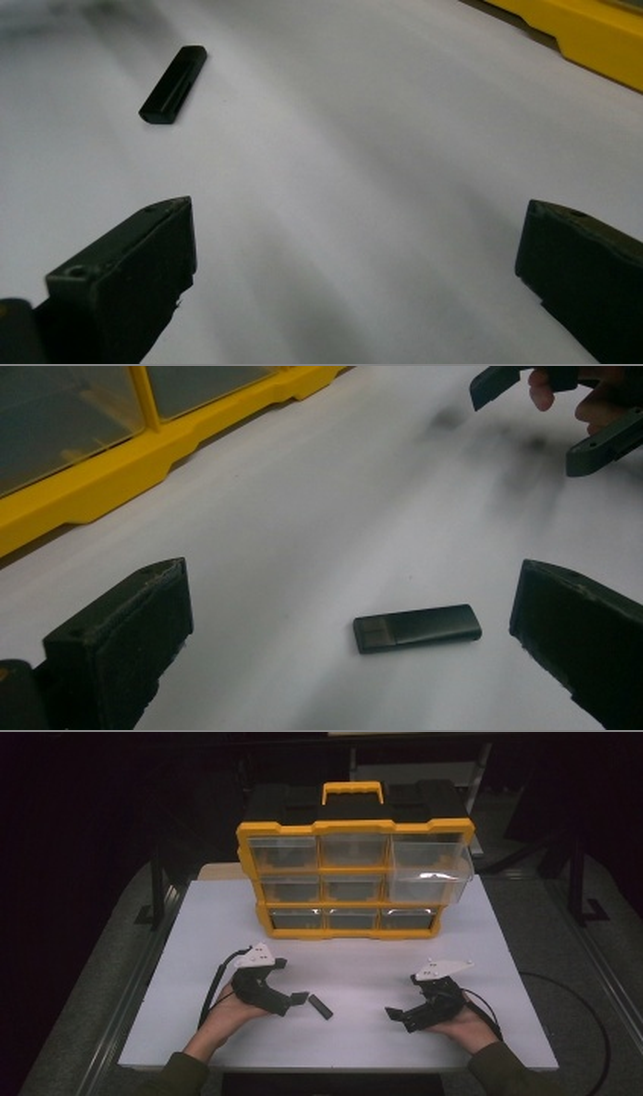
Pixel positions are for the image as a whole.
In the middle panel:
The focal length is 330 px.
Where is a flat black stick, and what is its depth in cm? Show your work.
Pixel: (417, 629)
Opposite edges: (414, 611), (420, 645)
Apparent span = √((420 − 414)² + (645 − 611)²) = 35 px
Actual span ≈ 1.6 cm
Depth = focal length × actual span ÷ apparent span = 330 × 1.6 ÷ 35 = 15.1 cm
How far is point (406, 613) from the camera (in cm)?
16.1
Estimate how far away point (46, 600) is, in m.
0.147
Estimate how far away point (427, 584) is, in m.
0.186
